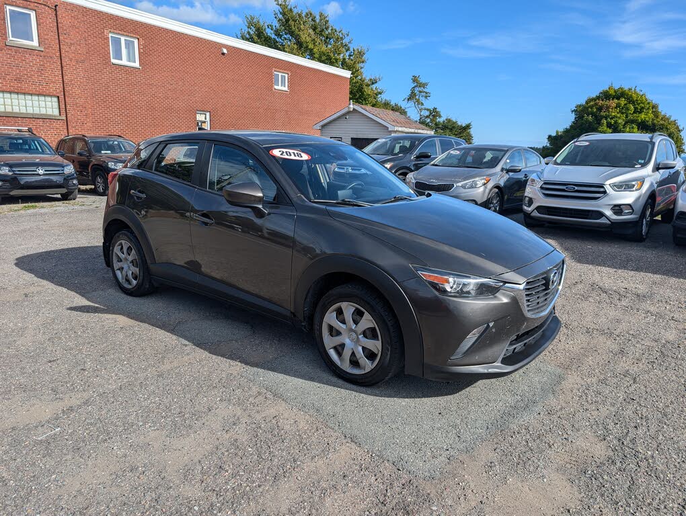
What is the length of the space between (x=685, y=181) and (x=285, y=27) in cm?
4475

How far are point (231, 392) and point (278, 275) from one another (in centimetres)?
89

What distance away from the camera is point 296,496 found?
237cm

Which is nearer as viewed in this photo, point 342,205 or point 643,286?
point 342,205

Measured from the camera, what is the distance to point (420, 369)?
9.93 feet

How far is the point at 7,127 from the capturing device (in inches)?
546

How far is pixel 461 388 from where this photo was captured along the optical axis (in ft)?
11.2

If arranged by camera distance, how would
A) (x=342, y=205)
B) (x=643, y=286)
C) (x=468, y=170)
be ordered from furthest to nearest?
(x=468, y=170) > (x=643, y=286) > (x=342, y=205)

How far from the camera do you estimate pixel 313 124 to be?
30781mm

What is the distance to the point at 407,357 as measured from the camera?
9.98ft

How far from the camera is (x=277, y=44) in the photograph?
46.7 metres

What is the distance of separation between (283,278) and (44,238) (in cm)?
608

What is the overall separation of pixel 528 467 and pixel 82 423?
100 inches

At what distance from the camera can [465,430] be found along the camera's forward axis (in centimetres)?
295

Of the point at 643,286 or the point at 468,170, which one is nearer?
the point at 643,286

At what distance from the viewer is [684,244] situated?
781cm

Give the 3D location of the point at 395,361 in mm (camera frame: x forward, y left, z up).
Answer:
(3113, -329, -657)

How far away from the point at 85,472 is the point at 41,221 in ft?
27.8

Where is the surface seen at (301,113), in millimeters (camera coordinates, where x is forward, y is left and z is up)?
(29672, 2491, 8688)

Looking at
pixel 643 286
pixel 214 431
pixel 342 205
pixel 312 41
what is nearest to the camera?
pixel 214 431

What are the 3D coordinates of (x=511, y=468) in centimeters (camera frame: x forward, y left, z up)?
(262, -89, -112)

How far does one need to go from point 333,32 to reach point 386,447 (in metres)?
50.0

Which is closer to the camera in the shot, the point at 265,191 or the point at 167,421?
the point at 167,421
